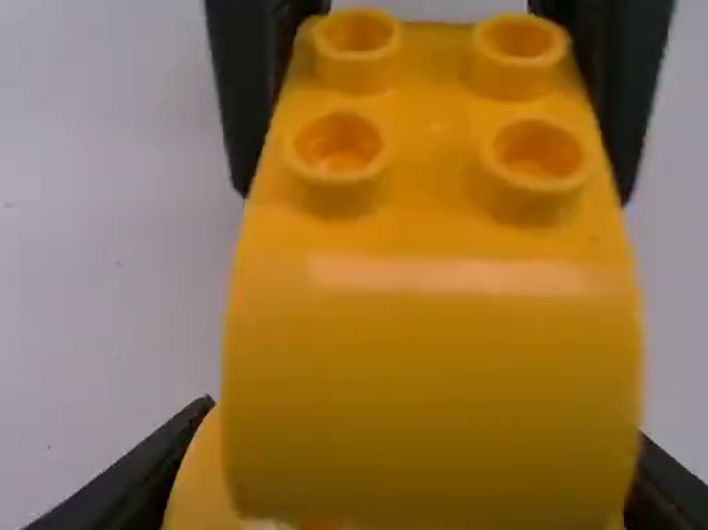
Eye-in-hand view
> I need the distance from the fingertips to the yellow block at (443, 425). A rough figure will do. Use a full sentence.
The distance separating the yellow block at (443, 425) from the fingertips is 0.05 meters.
